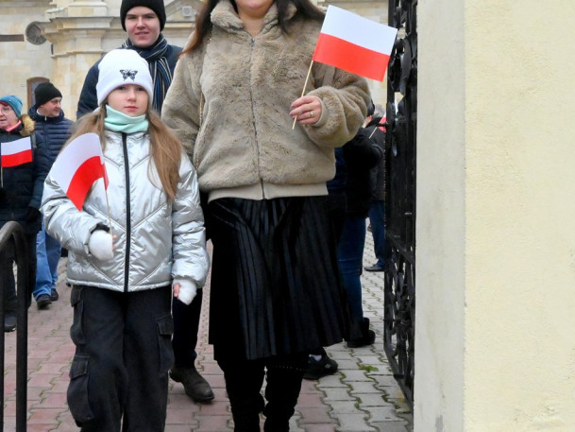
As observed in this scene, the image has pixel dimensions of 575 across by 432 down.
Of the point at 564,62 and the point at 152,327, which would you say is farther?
the point at 152,327

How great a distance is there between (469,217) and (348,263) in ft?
9.68

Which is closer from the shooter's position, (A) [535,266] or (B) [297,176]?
(A) [535,266]

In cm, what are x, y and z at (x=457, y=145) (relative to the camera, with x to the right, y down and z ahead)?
(49, -21, 249)

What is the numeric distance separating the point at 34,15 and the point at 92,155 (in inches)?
999

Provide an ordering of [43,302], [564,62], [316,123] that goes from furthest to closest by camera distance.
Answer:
[43,302]
[316,123]
[564,62]

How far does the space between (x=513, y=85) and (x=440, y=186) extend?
41cm

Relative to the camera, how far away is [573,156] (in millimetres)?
2447

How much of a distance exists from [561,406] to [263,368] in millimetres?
1116

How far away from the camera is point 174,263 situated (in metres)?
3.06

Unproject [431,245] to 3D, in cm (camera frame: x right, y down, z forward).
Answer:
(47, 9, 279)

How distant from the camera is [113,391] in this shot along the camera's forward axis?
2.98 metres

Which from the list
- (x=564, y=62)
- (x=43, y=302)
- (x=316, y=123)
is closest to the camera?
(x=564, y=62)

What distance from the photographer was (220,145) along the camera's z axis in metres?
3.09

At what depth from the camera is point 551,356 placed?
2490mm

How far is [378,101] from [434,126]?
1912 centimetres

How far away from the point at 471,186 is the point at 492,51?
0.38 m

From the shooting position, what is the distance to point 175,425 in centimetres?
385

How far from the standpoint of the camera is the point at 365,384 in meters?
4.58

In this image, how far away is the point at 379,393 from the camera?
4401 millimetres

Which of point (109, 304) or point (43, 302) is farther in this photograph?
point (43, 302)

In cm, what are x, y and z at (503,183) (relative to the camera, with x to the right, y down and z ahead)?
(61, -9, 244)

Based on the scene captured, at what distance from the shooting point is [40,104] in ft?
22.4
